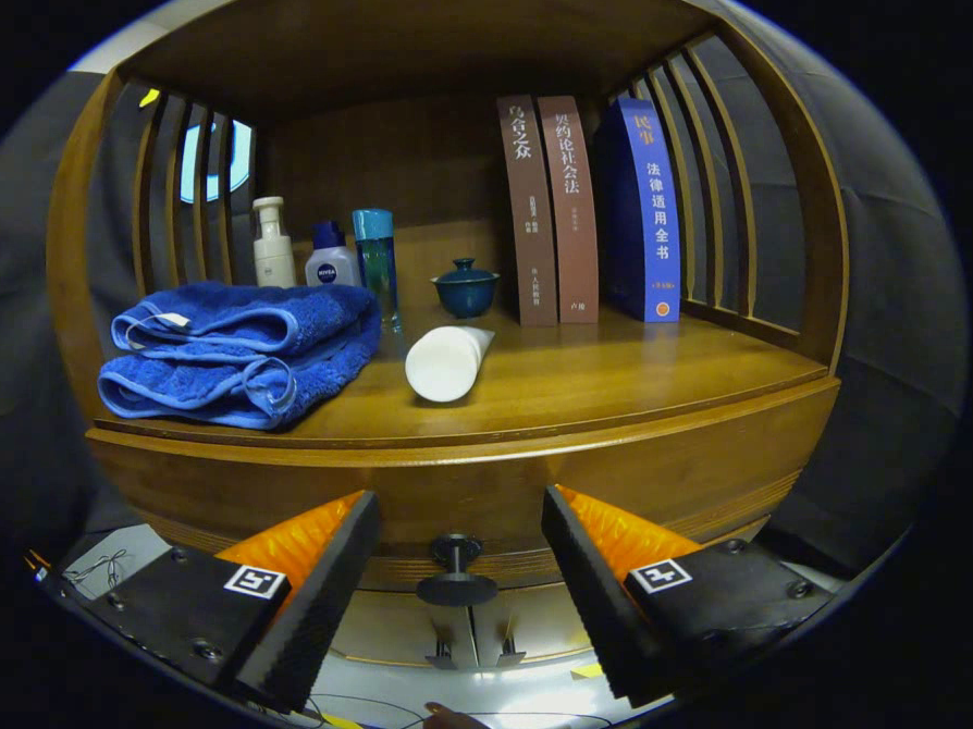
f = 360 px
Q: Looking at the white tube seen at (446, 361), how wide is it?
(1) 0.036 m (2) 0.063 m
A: (1)
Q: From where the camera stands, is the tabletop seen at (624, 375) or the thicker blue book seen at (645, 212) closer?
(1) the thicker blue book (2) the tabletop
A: (2)
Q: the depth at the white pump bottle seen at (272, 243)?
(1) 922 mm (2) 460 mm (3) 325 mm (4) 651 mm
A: (3)
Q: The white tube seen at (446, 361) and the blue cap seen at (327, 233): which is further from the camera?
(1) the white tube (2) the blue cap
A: (2)
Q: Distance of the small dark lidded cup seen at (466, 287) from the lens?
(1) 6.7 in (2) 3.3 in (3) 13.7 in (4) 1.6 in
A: (3)
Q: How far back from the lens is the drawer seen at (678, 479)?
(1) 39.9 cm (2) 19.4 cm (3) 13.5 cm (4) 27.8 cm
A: (3)
